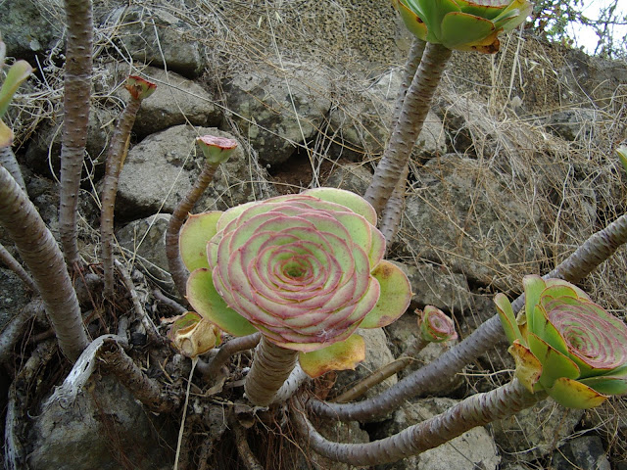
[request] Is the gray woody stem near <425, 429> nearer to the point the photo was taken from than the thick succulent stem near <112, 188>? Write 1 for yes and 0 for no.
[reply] 1
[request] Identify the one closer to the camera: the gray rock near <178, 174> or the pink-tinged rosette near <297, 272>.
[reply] pink-tinged rosette
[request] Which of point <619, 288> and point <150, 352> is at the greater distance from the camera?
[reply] point <619, 288>
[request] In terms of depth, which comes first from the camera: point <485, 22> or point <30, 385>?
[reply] point <485, 22>
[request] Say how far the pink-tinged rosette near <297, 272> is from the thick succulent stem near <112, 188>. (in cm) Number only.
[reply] 36.2
